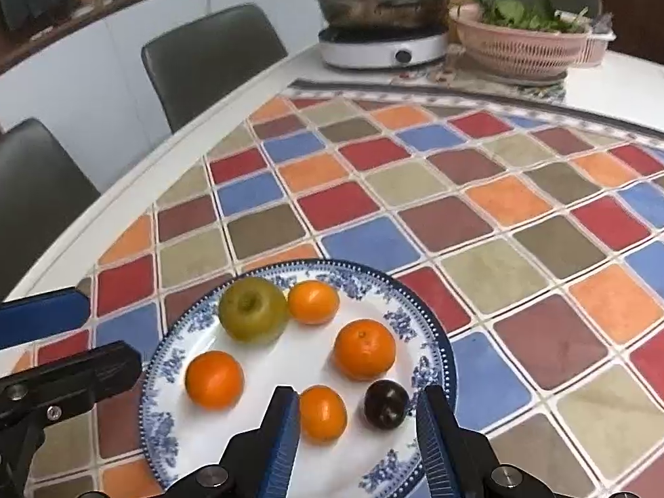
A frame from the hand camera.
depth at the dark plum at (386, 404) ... 0.231m
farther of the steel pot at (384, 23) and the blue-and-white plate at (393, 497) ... The steel pot
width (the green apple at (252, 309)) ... 0.049m
